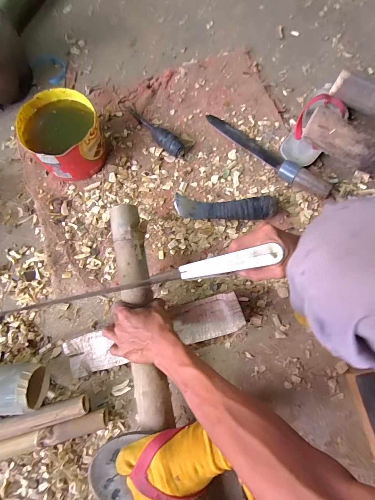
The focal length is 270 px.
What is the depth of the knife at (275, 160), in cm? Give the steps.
Edge pixels: (206, 119), (331, 193)
Actual span across the view ≈ 31.0 cm
Span in pixels = √((331 − 206)² + (193 − 119)²) = 145 px
Distance = focal length × actual span ÷ span in pixels = 270 × 31.0 ÷ 145 = 57.7 cm
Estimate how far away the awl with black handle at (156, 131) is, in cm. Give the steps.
Edge pixels: (128, 110), (184, 154)
Actual span across the view ≈ 16.1 cm
Span in pixels = √((184 − 128)² + (154 − 110)²) = 71 px
Distance = focal length × actual span ÷ span in pixels = 270 × 16.1 ÷ 71 = 61.2 cm
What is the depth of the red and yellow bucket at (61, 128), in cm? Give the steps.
Edge pixels: (61, 87), (61, 179)
Actual span across the view ≈ 19.3 cm
Span in pixels = 179 − 87 = 92 px
Distance = focal length × actual span ÷ span in pixels = 270 × 19.3 ÷ 92 = 56.6 cm
